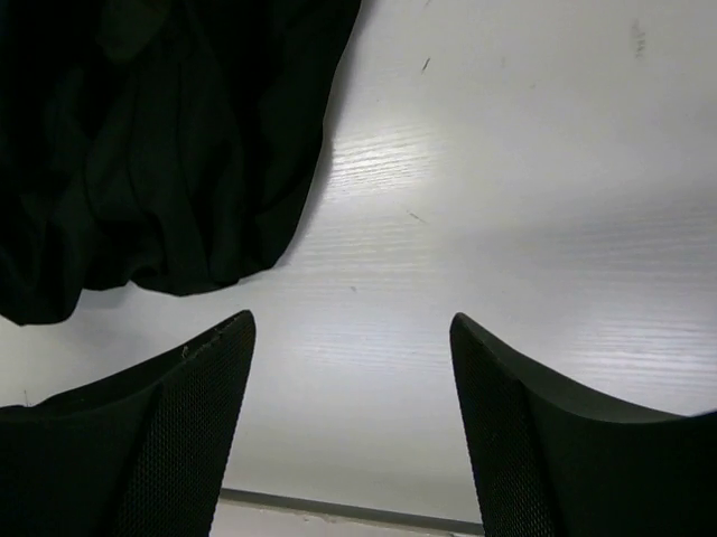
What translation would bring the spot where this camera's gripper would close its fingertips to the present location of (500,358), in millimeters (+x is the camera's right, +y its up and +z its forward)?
(37, -2, -47)

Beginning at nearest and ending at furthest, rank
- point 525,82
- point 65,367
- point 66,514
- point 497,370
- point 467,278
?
point 66,514 < point 497,370 < point 525,82 < point 467,278 < point 65,367

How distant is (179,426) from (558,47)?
273mm

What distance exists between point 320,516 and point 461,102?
359mm

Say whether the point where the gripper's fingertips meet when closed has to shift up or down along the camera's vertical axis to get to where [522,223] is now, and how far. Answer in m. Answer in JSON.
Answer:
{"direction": "up", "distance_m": 0.047}

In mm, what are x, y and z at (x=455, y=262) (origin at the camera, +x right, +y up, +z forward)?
(61, 3, 302)

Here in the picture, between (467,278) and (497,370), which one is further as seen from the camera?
(467,278)

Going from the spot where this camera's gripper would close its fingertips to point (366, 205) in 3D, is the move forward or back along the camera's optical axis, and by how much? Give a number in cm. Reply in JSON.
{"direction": "forward", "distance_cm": 16.2}

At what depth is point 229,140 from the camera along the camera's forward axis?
0.919 feet

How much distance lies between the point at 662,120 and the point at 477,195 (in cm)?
11.0

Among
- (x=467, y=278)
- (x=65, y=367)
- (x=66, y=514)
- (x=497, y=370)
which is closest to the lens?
(x=66, y=514)

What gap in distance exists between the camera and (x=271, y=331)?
36.2 centimetres

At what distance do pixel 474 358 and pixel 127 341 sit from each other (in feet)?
1.295

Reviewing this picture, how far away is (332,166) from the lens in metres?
0.312

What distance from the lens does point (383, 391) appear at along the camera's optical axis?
344 mm

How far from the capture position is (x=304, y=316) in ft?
1.147

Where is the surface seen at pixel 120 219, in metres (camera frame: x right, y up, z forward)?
(-0.178, 0.034, 0.318)

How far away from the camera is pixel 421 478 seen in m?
0.353

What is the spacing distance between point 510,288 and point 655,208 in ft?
0.319

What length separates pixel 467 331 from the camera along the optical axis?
129mm

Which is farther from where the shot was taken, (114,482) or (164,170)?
(164,170)

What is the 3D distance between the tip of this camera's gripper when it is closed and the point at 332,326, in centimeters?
19.8

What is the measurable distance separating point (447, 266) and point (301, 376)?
0.505ft

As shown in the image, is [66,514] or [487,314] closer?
[66,514]

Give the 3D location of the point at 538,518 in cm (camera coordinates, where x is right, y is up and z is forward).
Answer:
(3.0, -4.4, 7.5)

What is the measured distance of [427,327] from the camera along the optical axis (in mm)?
320

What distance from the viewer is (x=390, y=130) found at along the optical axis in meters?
0.294
